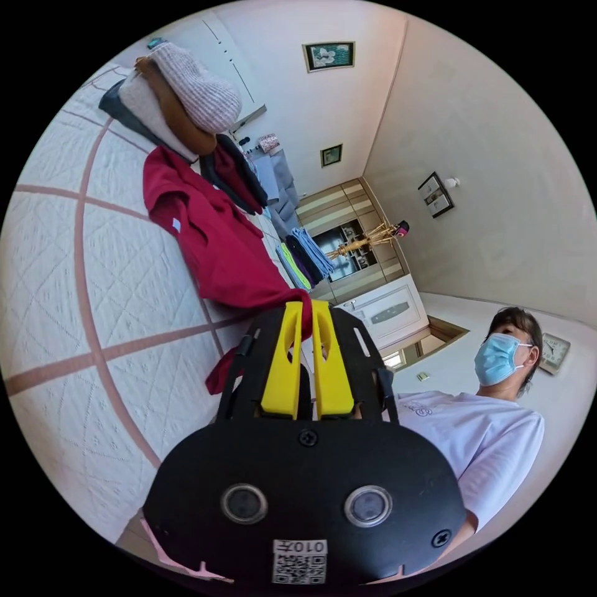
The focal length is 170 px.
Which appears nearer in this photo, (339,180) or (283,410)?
(283,410)

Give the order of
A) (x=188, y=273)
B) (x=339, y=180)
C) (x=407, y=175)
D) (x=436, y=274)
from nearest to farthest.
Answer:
(x=188, y=273)
(x=407, y=175)
(x=436, y=274)
(x=339, y=180)

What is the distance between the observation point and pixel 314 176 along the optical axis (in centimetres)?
327.2

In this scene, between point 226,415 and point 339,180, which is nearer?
point 226,415

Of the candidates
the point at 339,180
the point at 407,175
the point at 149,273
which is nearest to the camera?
the point at 149,273

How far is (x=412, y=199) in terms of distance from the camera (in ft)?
8.39

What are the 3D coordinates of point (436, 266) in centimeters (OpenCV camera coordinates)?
(271.7, -75.7, 283.0)

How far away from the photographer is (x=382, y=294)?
260.1 cm

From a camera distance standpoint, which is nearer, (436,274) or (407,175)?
(407,175)

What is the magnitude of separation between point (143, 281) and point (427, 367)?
7.125ft

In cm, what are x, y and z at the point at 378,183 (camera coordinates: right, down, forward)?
(183.7, -285.9, 330.3)

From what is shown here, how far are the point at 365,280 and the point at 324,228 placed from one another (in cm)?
167.8

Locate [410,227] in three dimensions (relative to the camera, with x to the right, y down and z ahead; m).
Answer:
(2.343, -1.637, 3.074)

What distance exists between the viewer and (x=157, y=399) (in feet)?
0.45

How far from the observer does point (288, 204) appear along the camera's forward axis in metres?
3.33

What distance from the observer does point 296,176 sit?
306.2 cm

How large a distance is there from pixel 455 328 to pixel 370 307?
1326mm

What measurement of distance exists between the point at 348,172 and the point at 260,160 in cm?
255.1

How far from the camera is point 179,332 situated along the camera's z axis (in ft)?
0.69

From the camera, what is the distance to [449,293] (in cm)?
269.8

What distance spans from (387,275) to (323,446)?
461.0 centimetres

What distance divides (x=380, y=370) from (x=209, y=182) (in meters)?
0.69

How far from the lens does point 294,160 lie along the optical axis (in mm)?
2546
